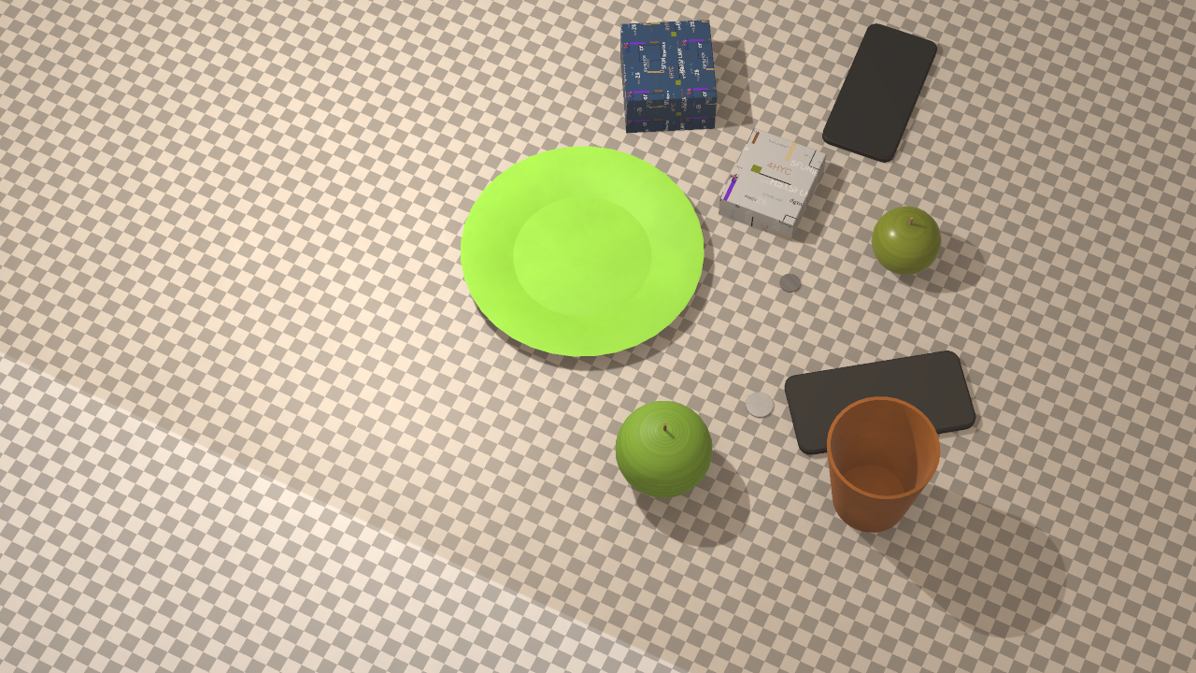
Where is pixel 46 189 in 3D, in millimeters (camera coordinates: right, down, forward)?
(-508, -135, 1978)

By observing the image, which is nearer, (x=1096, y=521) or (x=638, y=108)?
(x=1096, y=521)

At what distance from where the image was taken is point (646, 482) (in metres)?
1.783

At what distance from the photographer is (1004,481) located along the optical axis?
183.7cm

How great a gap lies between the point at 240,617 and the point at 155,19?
624 mm

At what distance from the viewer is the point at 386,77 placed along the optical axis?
2.036 meters

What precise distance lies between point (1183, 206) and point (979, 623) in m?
0.460

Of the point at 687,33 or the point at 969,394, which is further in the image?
the point at 687,33

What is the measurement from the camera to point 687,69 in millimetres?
1974

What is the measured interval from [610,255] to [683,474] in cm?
25.4

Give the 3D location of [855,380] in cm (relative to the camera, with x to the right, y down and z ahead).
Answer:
(22.4, 3.9, 187.4)

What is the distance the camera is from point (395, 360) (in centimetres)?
189.4

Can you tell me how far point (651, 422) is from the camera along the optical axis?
178.2 cm

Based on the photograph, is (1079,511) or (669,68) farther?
(669,68)

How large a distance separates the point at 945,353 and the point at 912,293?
6.9cm

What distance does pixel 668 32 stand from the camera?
199.4cm

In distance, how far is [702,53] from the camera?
78.05 inches

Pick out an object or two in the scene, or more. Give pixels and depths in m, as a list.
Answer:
- phone (879,93): 2.016 m
- cup (879,461): 1.834 m
